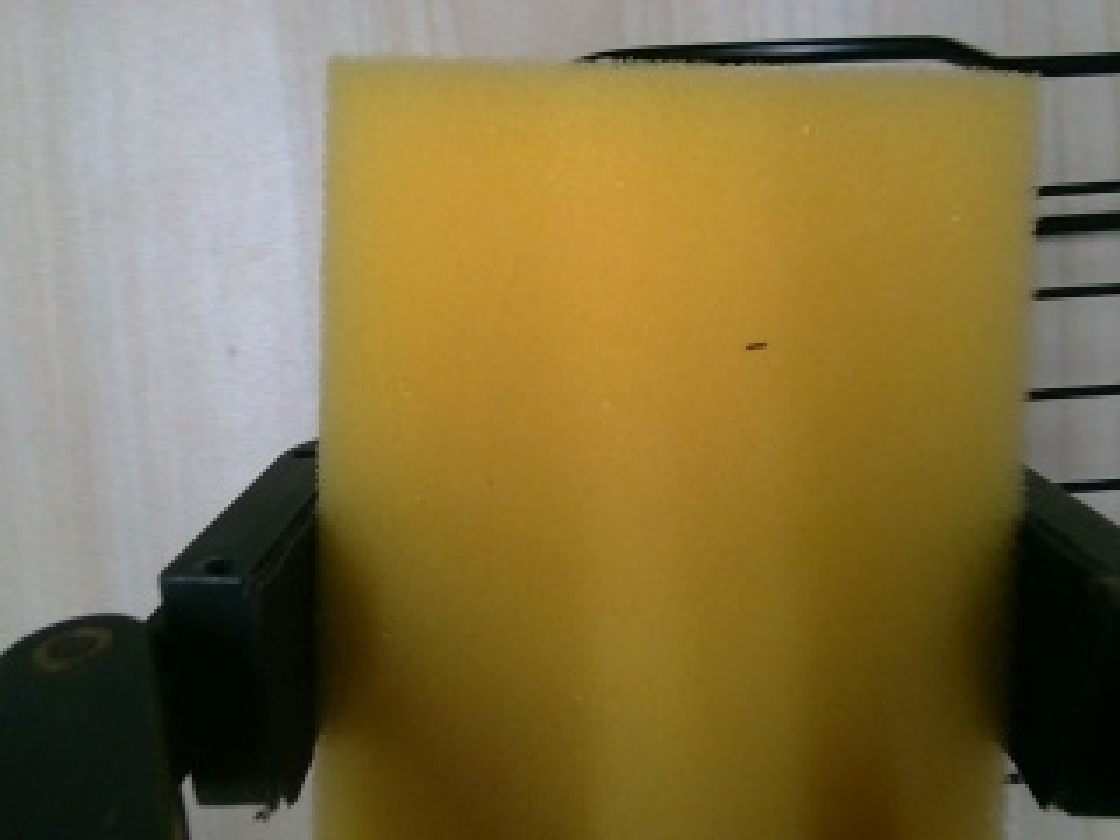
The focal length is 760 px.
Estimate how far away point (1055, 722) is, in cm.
6.9
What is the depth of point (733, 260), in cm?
6.3
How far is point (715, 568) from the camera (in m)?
0.067
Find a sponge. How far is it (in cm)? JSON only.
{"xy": [680, 460], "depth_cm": 6.6}
